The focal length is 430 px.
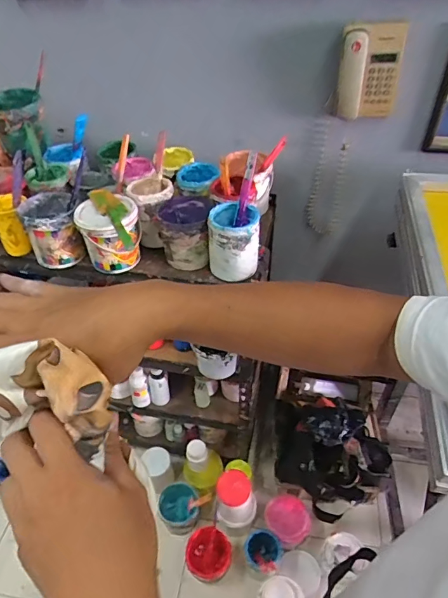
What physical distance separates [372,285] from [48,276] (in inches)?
33.43

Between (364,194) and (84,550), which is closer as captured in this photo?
(84,550)

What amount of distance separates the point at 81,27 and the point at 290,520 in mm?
1425

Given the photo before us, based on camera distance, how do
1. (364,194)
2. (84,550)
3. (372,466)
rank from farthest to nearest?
(372,466) → (364,194) → (84,550)

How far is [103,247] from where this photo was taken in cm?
86.8

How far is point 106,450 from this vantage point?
0.291m

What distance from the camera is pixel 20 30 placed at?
1040 mm

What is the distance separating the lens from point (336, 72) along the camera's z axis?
2.899 ft

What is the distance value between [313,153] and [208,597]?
1.230 meters

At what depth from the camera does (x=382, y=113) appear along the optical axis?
906 millimetres

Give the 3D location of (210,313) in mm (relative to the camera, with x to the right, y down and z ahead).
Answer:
(-10, 11, 319)

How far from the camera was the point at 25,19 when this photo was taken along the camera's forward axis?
1.018m

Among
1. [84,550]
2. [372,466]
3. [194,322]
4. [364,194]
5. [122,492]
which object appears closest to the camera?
[84,550]

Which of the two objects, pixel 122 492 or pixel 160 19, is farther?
pixel 160 19

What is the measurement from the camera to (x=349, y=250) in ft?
3.820

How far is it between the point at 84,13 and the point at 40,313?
1.013 m

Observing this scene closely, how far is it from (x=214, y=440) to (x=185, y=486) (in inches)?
6.52

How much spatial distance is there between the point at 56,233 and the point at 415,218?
0.774m

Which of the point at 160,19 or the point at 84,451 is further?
the point at 160,19

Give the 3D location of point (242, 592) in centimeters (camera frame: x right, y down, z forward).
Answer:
(5.3, 83.2, 120.7)

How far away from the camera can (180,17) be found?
3.155ft

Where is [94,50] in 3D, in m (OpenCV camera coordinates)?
(-0.342, -0.655, 1.123)

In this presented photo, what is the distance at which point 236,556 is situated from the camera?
4.098 ft
